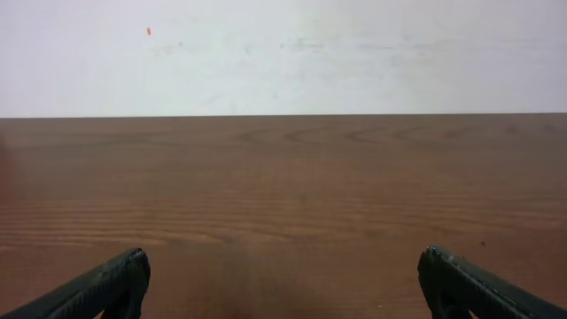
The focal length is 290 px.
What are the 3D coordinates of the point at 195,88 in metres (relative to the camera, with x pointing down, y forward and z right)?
(-0.140, 0.560, -0.176)

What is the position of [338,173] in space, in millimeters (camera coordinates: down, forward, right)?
(20, 431, 79)

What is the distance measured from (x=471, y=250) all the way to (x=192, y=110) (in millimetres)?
517

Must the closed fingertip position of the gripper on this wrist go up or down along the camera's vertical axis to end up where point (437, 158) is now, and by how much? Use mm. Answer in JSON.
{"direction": "up", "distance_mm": 37}

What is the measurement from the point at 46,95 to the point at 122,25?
22.0 cm

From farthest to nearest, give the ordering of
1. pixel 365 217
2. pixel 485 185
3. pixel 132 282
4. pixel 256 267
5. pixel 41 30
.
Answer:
pixel 41 30 > pixel 485 185 > pixel 365 217 > pixel 256 267 > pixel 132 282

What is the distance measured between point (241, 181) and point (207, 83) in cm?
24.7

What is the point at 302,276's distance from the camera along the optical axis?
279 mm

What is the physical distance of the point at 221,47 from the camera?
524mm

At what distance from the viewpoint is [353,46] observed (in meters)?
0.54

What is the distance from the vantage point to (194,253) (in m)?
0.30

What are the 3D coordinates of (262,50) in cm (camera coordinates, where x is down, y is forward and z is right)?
(-20.3, 53.0, -4.3)

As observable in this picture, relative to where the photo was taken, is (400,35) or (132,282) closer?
(132,282)

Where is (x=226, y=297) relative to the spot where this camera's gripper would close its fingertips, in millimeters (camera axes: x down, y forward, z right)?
(91, 164, -53)

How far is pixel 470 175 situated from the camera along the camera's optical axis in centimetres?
43.4

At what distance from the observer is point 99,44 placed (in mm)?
510

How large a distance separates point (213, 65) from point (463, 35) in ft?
1.57

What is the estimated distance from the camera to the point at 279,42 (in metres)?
0.53

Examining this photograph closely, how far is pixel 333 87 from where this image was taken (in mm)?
576

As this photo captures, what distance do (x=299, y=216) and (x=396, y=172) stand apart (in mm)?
180

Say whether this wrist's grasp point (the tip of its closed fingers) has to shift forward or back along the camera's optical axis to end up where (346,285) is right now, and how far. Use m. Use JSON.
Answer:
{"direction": "forward", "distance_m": 0.175}

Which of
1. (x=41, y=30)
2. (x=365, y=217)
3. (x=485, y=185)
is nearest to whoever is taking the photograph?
(x=365, y=217)

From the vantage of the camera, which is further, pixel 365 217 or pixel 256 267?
pixel 365 217

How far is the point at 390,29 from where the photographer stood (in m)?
0.53

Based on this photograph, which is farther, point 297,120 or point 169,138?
point 297,120

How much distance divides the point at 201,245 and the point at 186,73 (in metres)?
0.36

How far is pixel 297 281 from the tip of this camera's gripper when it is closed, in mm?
197
